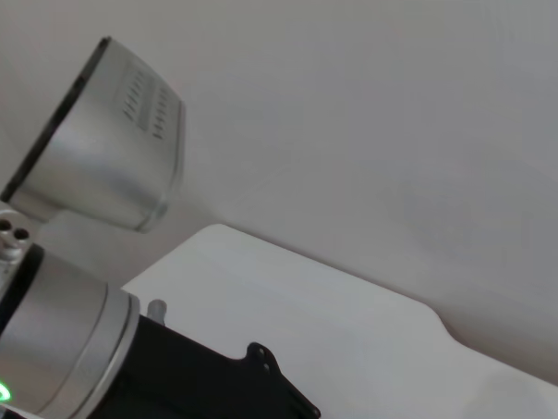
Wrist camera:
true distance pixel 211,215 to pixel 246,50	0.331 metres
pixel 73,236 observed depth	1.154 metres
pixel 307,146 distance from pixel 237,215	0.227 metres
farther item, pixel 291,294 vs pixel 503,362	Pixel 291,294
